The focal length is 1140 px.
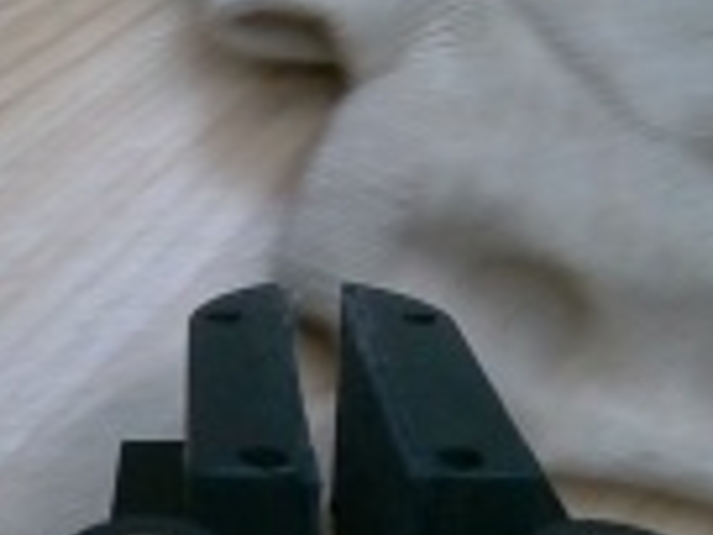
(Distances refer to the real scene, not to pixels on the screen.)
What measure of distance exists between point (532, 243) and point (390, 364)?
31 millimetres

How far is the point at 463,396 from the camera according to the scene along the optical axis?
3.34 inches

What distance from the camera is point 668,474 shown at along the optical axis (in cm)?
10.5

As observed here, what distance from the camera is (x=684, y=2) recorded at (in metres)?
0.15

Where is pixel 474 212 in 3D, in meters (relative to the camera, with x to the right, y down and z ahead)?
(0.011, -0.005, 0.116)

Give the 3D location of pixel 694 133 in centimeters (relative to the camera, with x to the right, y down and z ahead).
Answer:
(3.9, -1.6, 14.2)

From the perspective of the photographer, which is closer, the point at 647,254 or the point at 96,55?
the point at 647,254

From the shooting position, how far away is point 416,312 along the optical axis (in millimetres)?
97

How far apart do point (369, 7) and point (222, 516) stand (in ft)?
0.24

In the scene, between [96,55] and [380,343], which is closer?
[380,343]

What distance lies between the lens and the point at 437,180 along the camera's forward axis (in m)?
0.12

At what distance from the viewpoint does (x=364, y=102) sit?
0.13 m

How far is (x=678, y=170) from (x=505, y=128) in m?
0.02

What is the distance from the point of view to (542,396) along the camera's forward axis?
109 millimetres

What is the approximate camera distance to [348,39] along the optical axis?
130mm

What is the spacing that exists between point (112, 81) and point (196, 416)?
7.2 cm

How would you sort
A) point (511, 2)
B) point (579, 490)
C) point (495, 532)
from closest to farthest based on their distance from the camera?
point (495, 532), point (579, 490), point (511, 2)

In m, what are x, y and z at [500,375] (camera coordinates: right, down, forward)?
(0.013, 0.010, 0.109)

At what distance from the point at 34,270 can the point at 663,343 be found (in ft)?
0.22

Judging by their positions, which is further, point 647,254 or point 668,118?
point 668,118

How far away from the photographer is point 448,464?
3.07 inches

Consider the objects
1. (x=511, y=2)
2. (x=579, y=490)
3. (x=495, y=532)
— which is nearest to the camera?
(x=495, y=532)
